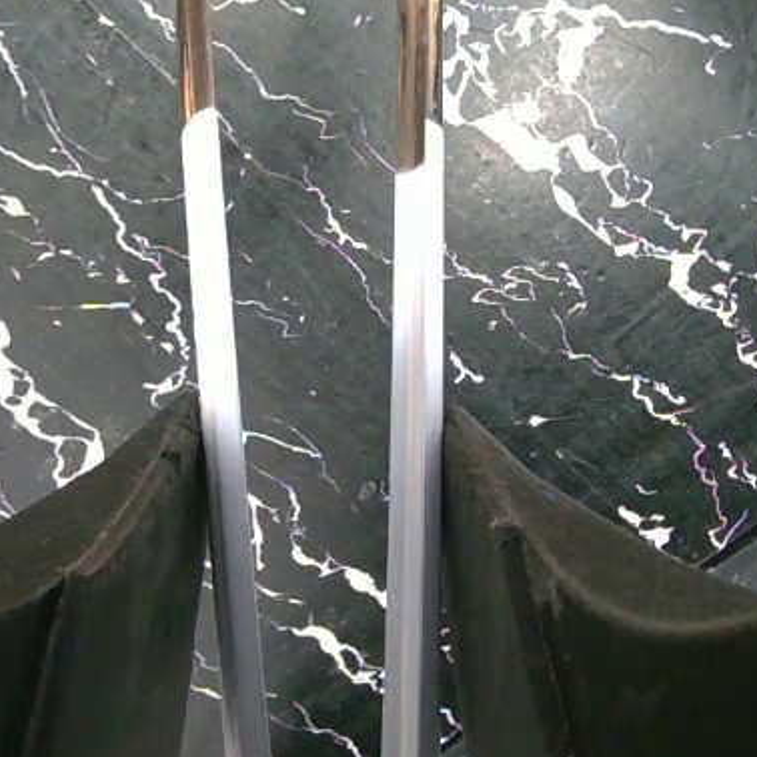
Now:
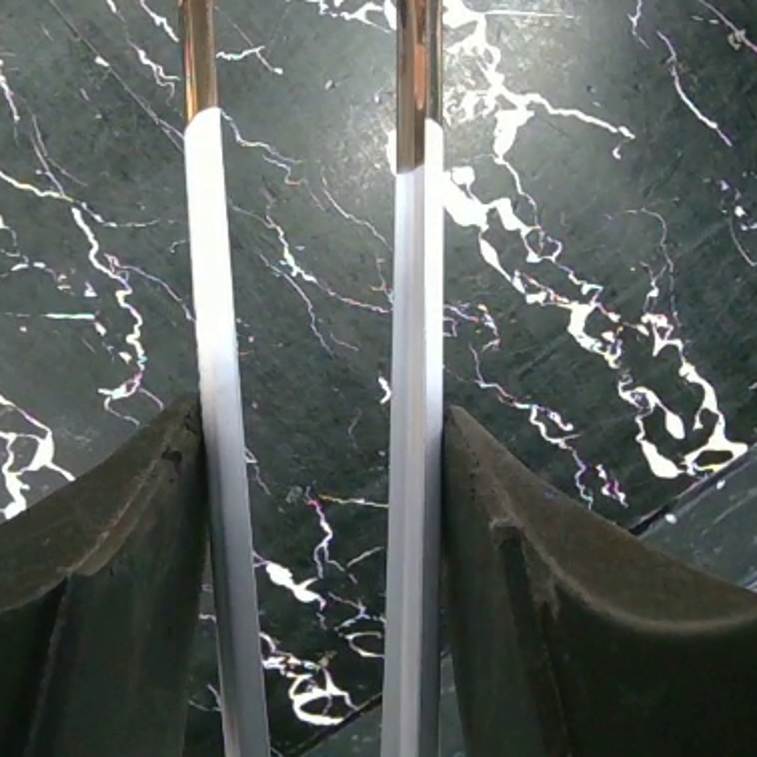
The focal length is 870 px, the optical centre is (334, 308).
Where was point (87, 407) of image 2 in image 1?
[132, 404]
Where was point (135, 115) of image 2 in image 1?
[147, 77]
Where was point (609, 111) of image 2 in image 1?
[696, 17]
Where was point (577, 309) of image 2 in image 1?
[678, 259]
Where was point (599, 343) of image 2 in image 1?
[709, 298]
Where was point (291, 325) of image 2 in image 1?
[344, 300]
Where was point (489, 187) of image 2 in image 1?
[558, 122]
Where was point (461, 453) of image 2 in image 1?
on the gripper
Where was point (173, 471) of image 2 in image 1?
on the gripper
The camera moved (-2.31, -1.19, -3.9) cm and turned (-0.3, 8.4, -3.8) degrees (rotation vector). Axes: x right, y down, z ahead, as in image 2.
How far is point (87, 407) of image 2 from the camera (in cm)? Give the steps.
Same point in image 1: (132, 404)
Lens distortion: small
Corrected for the turn = (132, 404) rotated by (0.3, -8.4, 3.8) degrees = (-14, 385)
Parallax in x = -14 - 87 = -101 px
Pixels from centre = -14 - 334 = -348 px
Depth = (focal length * move right - pixels from centre * move ahead) / parallax = (870 * (-2.31) - (-348) * (-3.9)) / (-101) = (-2009.7 - 1357.2) / (-101) = -3366.9 / (-101) = 33.3 cm
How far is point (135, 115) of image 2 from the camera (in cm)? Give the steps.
Same point in image 1: (147, 77)
Lens distortion: small
Corrected for the turn = (147, 77) rotated by (0.3, -8.4, 3.8) degrees = (25, 45)
Parallax in x = 25 - 135 = -110 px
Pixels from centre = 25 - 334 = -309 px
Depth = (focal length * move right - pixels from centre * move ahead) / parallax = (870 * (-2.31) - (-309) * (-3.9)) / (-110) = (-2009.7 - 1205.1) / (-110) = -3214.8 / (-110) = 29.2 cm
